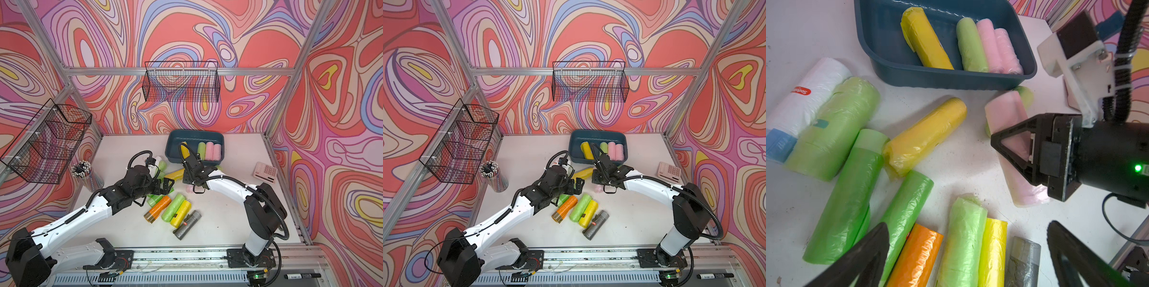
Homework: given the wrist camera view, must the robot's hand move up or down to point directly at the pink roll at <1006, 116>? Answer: up
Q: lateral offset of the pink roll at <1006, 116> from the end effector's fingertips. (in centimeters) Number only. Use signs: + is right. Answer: 5.0
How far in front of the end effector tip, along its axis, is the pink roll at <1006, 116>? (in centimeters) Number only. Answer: 13.0
